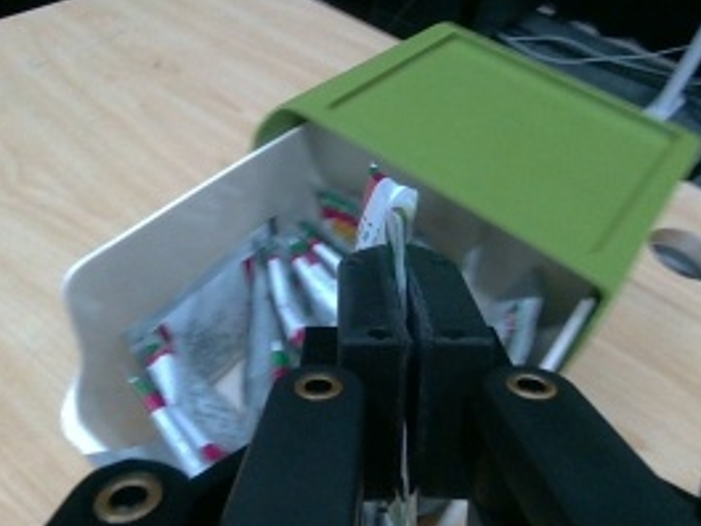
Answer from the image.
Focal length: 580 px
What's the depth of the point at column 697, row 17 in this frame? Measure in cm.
The camera is 177.2 centimetres from the point at column 697, row 17.
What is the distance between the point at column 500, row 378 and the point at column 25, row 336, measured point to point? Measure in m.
Around 0.282 metres.
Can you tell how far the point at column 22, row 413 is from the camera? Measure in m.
Roughly 0.260 metres.
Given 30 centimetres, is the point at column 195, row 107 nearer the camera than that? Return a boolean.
False
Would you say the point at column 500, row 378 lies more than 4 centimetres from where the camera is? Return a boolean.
True
